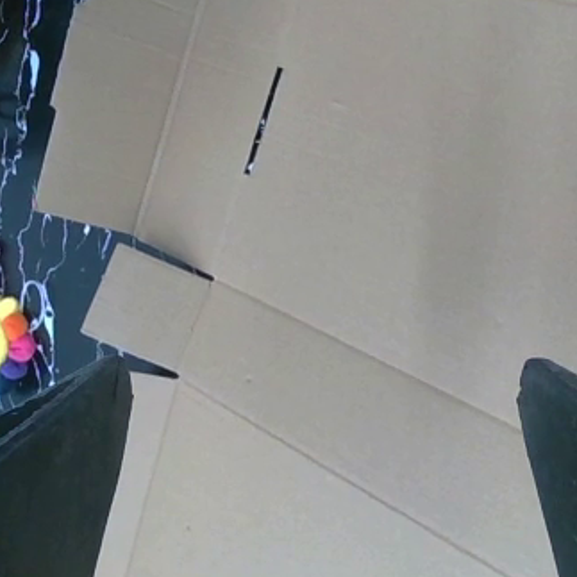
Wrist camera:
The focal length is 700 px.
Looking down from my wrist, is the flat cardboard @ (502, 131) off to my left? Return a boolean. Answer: False
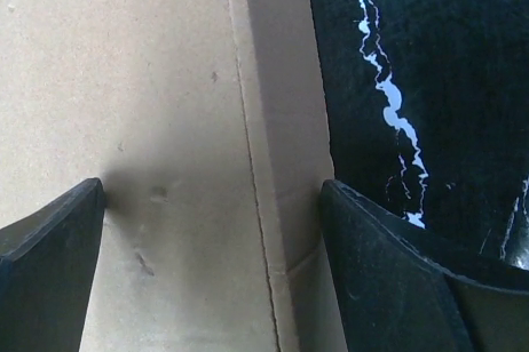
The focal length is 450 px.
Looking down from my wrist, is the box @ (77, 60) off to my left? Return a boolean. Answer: True
